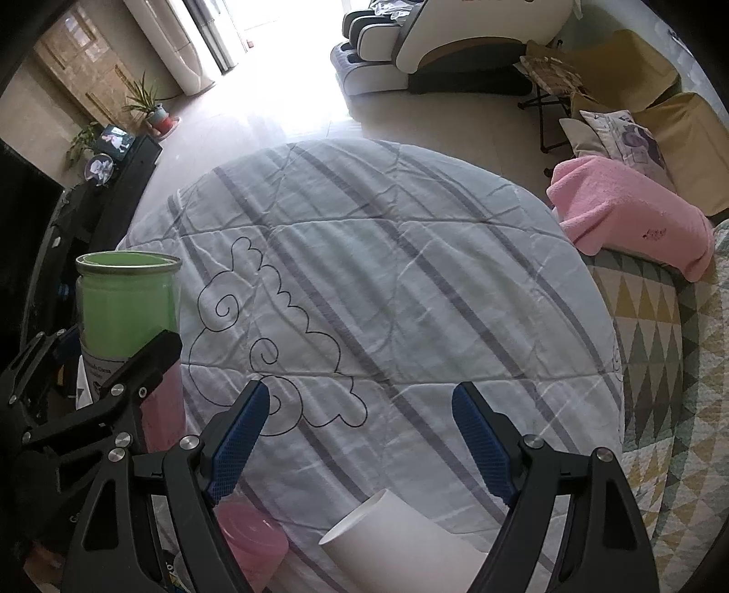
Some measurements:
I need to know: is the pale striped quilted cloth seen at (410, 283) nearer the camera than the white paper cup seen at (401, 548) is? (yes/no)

No

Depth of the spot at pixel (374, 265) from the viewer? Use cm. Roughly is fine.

18 centimeters

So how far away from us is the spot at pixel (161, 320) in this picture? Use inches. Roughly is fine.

5 inches

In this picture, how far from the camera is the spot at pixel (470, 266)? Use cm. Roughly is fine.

17 centimeters

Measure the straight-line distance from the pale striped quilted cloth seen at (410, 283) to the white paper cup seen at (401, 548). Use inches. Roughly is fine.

6 inches

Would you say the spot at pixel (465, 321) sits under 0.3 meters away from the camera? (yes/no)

Yes

